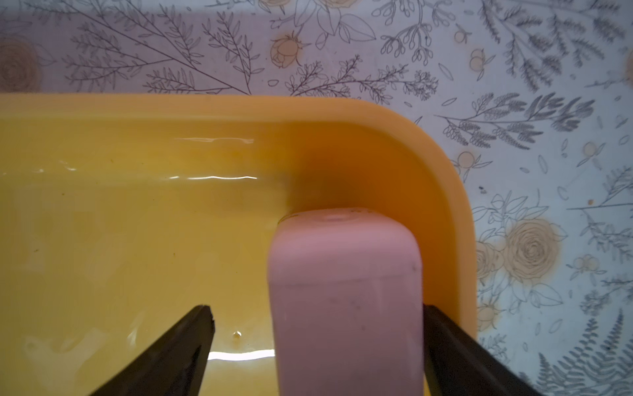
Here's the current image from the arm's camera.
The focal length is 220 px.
> Which sits in front relative to the camera, the surface at x=463, y=64 or the surface at x=353, y=224?
surface at x=353, y=224
> How far does the surface at x=539, y=18 lie from the point of view of this shot, in cm? A rough figure will do.
15
> Tell me the distance from the camera to the surface at x=259, y=315. [cm] A rough figure will do.
15
> I need to know if the surface at x=454, y=142 is closer than 24 centimeters to the camera.
Yes
> What's the distance to the surface at x=520, y=366 from the camera position, in cm? A rough figure will do.
16
